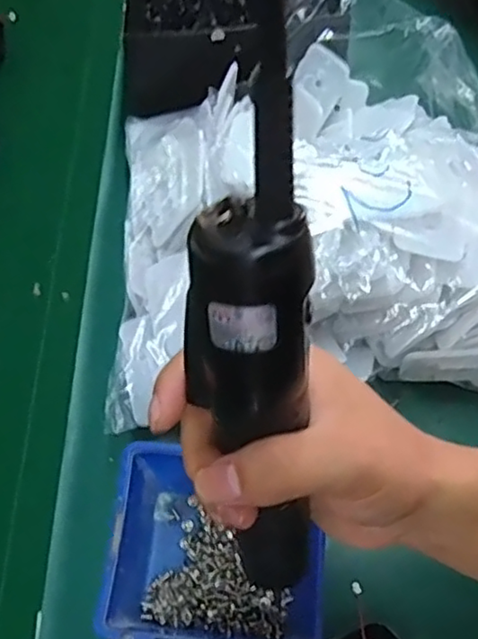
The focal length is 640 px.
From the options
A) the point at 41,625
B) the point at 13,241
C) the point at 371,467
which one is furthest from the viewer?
the point at 13,241

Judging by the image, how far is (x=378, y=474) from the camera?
0.750ft

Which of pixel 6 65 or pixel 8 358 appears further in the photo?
pixel 6 65

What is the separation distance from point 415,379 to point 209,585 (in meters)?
0.198

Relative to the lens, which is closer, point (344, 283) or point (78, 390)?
point (344, 283)

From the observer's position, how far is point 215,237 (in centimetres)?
19.0

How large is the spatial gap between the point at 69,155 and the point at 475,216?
35.2 cm

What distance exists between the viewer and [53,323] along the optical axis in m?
0.507

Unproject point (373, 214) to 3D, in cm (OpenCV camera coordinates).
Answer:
(8.3, -6.4, 40.9)

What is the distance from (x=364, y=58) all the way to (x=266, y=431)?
43.9cm

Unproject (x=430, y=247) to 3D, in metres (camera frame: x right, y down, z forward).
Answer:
(0.119, -0.043, 0.405)

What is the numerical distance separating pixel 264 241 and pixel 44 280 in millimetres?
377

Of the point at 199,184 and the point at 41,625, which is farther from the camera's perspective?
the point at 199,184

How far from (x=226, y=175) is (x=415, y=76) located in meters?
0.227

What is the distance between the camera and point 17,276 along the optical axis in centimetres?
53.1

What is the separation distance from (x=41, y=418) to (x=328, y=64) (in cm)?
34.9

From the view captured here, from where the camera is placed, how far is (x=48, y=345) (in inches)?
19.63

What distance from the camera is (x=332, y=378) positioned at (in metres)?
0.253

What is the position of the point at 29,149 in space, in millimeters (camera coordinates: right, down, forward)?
(-190, -151, 592)

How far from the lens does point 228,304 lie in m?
0.193

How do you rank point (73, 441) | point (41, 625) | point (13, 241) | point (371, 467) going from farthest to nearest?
1. point (13, 241)
2. point (73, 441)
3. point (41, 625)
4. point (371, 467)

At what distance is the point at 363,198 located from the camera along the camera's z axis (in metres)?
0.413

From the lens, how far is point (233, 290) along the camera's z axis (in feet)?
0.630
